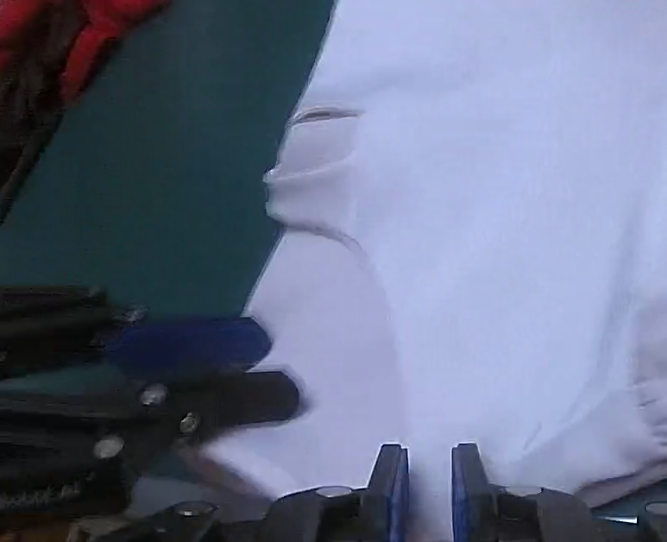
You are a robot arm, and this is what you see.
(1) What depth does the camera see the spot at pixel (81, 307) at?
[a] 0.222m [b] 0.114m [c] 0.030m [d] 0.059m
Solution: a
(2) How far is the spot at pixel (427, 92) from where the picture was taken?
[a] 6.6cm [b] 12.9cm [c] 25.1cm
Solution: c
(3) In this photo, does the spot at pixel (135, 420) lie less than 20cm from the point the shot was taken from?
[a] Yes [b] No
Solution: a
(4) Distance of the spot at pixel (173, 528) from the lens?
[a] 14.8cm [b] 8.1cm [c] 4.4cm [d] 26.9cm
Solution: b
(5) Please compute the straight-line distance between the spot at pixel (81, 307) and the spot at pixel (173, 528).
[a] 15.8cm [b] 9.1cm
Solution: a
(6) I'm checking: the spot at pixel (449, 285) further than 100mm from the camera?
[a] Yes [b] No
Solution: a
